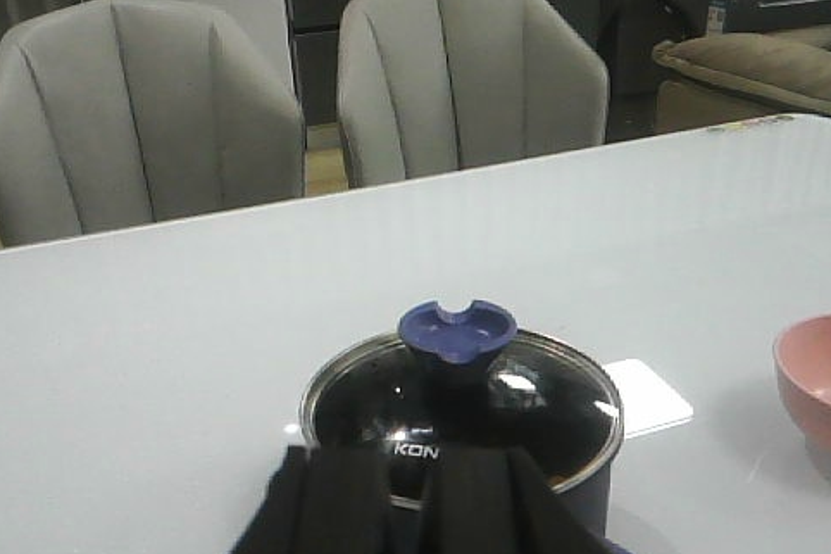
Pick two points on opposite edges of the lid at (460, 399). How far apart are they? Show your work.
Actual span: about 16.7 cm
Edges: (303, 418), (611, 382)
Span in pixels = sqrt((611 - 303)^2 + (418 - 382)^2) = 310 px
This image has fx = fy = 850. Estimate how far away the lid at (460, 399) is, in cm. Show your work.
Depth = focal length * actual span / span in pixels = 850 * 16.7 / 310 = 45.8 cm
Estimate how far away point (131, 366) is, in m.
0.668
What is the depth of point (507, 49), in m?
1.403
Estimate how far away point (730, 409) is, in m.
0.581
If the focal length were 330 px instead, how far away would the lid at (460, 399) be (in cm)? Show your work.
Depth = focal length * actual span / span in pixels = 330 * 16.7 / 310 = 17.8 cm
